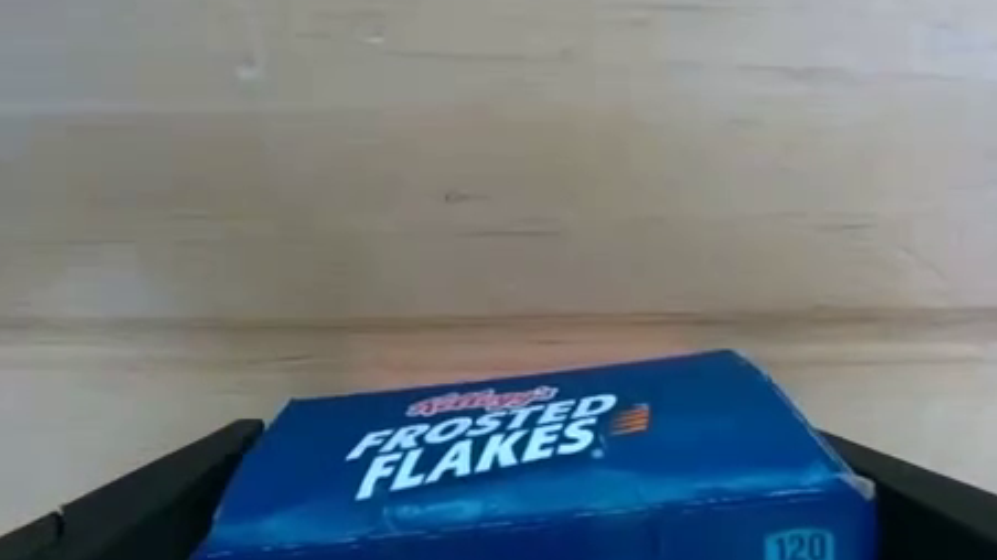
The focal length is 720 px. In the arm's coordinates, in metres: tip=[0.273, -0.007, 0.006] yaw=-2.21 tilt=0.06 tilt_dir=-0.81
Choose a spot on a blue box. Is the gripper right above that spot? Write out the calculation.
Blue box: pixel (570, 543)
Where the gripper would land: (527, 453)
Gap right in the image ≈ 0.001 m
Gap up in the image ≈ 0.007 m (measured parallel to the ground, though from here the point appears below the landing spot)
Image right, in the arm's axes = (cos(yaw), sin(yaw)) = (cos(-2.21), sin(-2.21)) = (-0.597, -0.803)
Image up, in the arm's axes = (-sin(yaw), cos(yaw)) = (0.803, -0.597)
Move = gap right × image right + gap up × image up = 0.001 × (-0.597, -0.803) + 0.007 × (0.803, -0.597) = (0.005, -0.005) m
New position = tip + move = (0.273, -0.007) + (0.005, -0.005) = (0.278, -0.012) m
Length of the move = √(0.005² + (-0.005)²) = 0.007 m
Lined up (within 0.02 m)? 0.007 < 0.02, so yes
